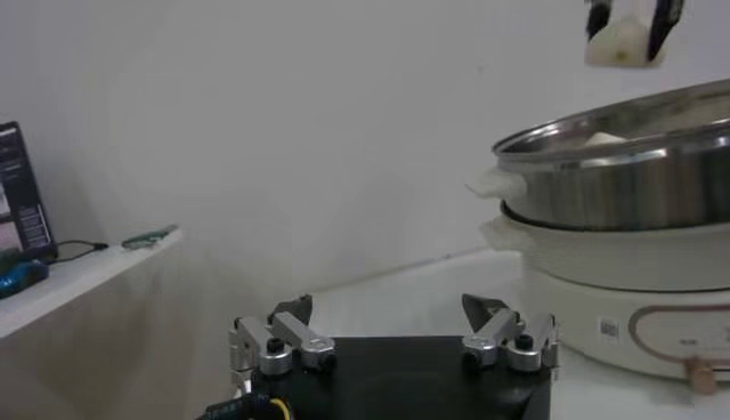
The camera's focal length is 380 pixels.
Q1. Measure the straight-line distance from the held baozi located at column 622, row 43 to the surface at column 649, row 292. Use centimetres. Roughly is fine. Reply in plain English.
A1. That's roughly 26 cm.

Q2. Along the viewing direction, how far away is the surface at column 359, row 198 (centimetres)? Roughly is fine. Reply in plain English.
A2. The surface at column 359, row 198 sits about 72 cm away.

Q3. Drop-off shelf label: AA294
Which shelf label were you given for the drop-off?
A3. AA294

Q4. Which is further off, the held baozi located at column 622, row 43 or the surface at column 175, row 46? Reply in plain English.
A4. The surface at column 175, row 46 is more distant.

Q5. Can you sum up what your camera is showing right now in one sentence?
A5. My open gripper is at the bottom of the view, with a metal-topped electric steamer on a white surface to the right, a dark gripper holding a pale piece of food above it, and a screen on a white shelf to the left.

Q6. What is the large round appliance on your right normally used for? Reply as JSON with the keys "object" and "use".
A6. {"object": "electric steamer", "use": "cooking food with steam"}

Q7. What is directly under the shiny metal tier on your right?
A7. The cream-coloured pot base

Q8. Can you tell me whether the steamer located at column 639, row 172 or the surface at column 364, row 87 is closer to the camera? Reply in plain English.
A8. The steamer located at column 639, row 172, it seems.

